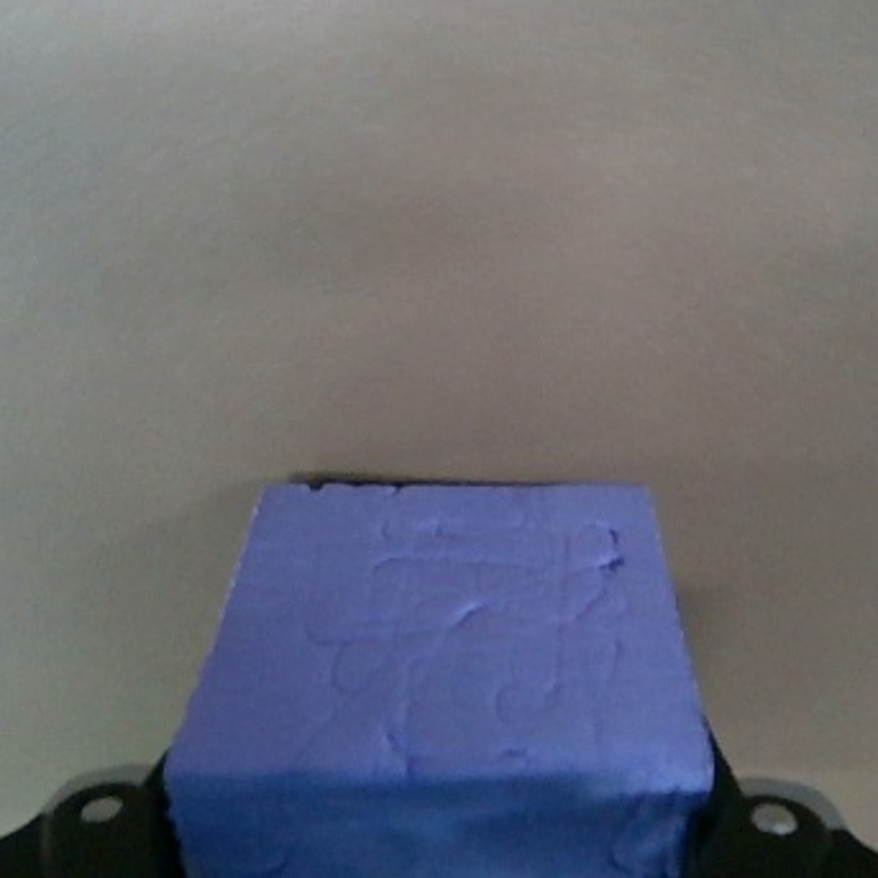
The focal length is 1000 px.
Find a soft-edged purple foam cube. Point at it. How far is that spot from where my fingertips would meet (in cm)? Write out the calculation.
Where the fingertips would meet: pixel (457, 747), depth ≈ 16.4 cm
Soft-edged purple foam cube: pixel (441, 764), depth ≈ 10.9 cm
Ahead = object depth - fingertip depth = 10.9 - 16.4 = -5.5 cm
Right of the fingertips ≈ 0.2 cm
Down from the fingertips ≈ -1.9 cm
Total distance = √(ahead² + right² + down²) = √((-5.5)² + 0.2² + (-1.9)²) = 5.8 cm
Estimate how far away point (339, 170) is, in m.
0.137
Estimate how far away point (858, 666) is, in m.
0.176
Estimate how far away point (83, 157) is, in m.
0.137
